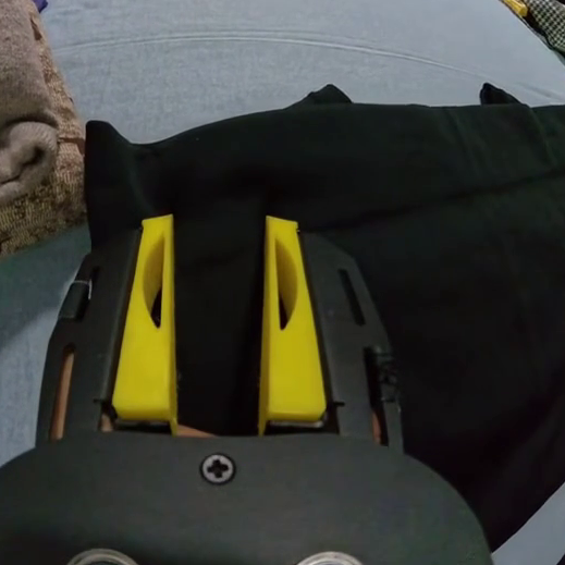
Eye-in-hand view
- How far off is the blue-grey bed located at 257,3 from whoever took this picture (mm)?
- Roughly 223 millimeters
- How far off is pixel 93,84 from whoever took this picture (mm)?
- Roughly 175 millimeters
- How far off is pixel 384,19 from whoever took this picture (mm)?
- Roughly 253 millimeters
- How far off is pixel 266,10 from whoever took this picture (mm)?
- Roughly 223 millimeters
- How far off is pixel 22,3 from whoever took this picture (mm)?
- Roughly 72 millimeters
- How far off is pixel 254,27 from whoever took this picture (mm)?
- Roughly 215 millimeters
